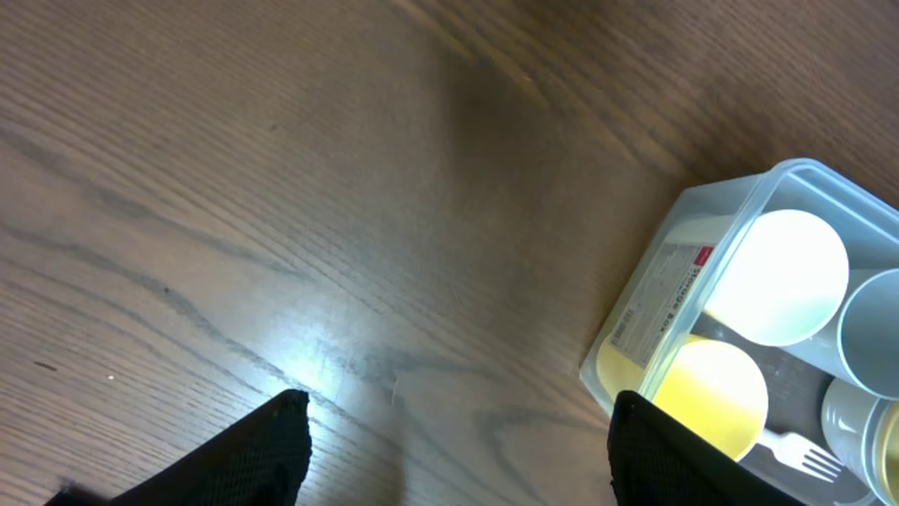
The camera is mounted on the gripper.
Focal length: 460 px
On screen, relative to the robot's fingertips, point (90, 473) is lower.
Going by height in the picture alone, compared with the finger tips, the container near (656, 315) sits higher.
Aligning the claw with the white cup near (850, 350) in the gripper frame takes 0.23 m right and 0.09 m down.
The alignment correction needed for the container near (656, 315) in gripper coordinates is 0.12 m right and 0.08 m down.
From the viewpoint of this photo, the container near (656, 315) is 0.26 m away.
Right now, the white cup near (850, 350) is 0.29 m from the gripper tips.
